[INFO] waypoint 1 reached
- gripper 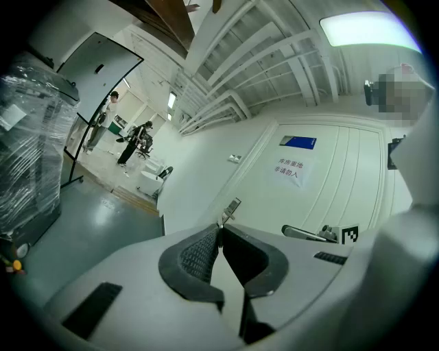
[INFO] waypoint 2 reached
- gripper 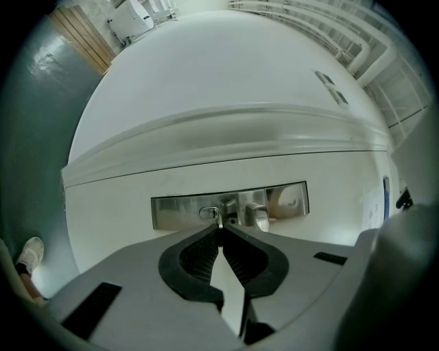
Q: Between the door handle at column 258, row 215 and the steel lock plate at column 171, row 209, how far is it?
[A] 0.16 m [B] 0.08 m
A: A
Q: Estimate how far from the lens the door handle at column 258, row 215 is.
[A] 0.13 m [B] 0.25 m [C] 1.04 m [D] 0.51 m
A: A
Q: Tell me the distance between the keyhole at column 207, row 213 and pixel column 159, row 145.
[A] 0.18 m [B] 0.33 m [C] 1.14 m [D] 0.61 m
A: A
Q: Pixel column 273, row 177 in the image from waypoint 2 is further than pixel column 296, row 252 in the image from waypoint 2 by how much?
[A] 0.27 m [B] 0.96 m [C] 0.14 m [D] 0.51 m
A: C
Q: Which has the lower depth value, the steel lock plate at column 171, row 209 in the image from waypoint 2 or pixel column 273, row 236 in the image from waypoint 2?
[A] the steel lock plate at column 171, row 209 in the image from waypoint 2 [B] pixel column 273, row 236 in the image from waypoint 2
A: B
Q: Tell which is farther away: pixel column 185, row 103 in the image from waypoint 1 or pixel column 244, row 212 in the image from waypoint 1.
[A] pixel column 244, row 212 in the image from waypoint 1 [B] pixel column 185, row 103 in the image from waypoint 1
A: B
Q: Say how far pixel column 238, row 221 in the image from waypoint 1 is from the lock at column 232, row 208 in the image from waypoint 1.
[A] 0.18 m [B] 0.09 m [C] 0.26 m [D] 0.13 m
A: D
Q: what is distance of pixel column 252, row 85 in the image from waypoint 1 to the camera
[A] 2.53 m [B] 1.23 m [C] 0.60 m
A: B
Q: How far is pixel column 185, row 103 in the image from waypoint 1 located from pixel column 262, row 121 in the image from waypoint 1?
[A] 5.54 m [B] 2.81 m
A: B
